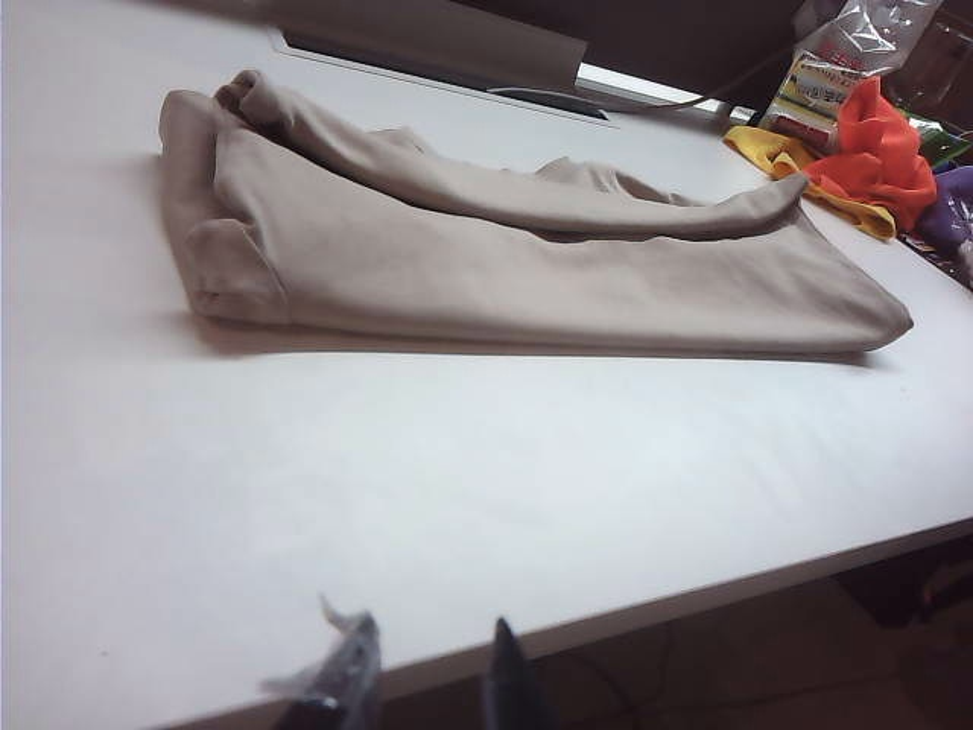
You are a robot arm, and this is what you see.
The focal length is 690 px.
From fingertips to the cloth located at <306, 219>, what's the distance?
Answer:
About 270 millimetres straight-line.
